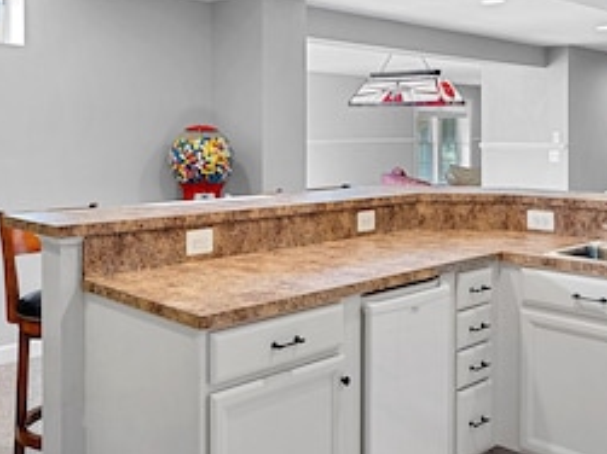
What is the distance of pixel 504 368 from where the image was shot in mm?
3143

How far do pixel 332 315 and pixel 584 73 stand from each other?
26.3 feet

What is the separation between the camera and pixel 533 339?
3.06m

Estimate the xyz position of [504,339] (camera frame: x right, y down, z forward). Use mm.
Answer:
(785, 431, 3133)

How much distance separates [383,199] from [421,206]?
0.33m

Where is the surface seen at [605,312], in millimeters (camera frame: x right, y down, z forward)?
(1073, 290, 2854)

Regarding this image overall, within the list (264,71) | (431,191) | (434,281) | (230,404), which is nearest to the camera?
(230,404)

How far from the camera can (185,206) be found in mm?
2884

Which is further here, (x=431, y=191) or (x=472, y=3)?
(x=472, y=3)

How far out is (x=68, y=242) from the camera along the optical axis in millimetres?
2344

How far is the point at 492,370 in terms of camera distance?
124 inches

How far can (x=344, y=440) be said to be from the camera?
95.2 inches

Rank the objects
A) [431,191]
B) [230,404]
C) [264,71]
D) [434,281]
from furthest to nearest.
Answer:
1. [264,71]
2. [431,191]
3. [434,281]
4. [230,404]

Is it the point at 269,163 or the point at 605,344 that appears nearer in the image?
the point at 605,344

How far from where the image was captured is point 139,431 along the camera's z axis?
2.21m

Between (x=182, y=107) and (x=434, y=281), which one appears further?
(x=182, y=107)

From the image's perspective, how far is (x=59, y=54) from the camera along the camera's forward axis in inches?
176

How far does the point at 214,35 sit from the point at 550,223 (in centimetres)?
286

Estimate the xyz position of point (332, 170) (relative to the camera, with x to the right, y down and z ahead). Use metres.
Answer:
(0.42, -0.94, 11.66)

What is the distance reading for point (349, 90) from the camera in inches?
451

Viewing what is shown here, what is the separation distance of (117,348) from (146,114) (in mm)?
3049

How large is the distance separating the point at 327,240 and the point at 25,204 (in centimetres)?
219

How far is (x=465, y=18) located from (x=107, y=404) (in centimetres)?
525
